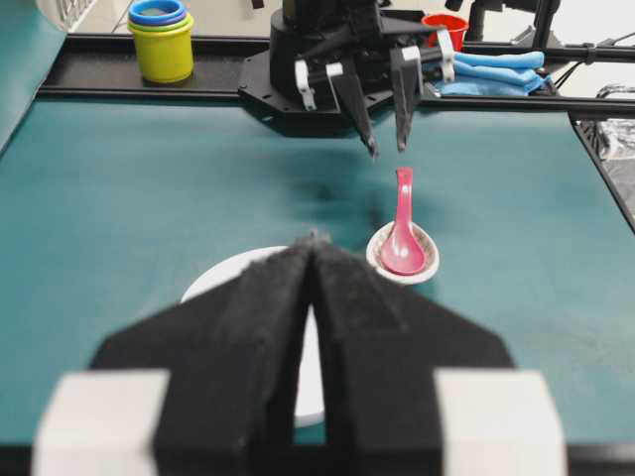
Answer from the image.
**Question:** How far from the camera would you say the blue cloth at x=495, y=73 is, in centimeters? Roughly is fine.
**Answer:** Roughly 59 cm

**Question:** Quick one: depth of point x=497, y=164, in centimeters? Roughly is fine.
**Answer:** Roughly 52 cm

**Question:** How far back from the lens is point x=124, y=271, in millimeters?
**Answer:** Roughly 406 mm

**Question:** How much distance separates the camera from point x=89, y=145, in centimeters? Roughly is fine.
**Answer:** Roughly 54 cm

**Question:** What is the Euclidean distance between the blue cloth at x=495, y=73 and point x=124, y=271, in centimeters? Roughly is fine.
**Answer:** Roughly 39 cm

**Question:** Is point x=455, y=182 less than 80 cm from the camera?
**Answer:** Yes

